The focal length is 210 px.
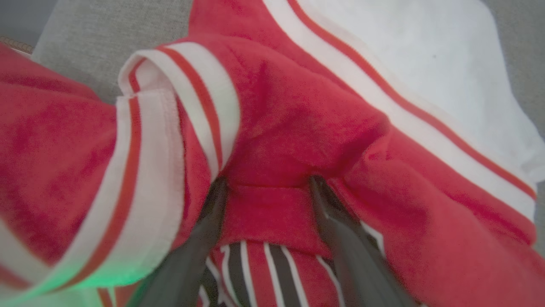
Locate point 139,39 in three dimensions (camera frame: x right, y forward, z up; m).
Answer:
(-0.079, 0.125, 0.064)

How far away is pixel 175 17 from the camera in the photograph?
12.7cm

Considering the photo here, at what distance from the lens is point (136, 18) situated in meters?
0.127

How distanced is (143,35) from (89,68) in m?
0.038

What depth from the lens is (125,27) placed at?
0.414 ft

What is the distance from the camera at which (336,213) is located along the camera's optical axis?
8.3cm

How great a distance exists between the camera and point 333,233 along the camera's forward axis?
78mm

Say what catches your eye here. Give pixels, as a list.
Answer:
- garment [298,120]

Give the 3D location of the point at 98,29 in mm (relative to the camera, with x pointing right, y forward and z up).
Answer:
(-108, 128, 74)

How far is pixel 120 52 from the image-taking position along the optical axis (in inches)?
4.86

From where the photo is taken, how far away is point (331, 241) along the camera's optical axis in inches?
3.13

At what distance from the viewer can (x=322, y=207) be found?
85 mm

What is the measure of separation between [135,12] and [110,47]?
0.027 meters
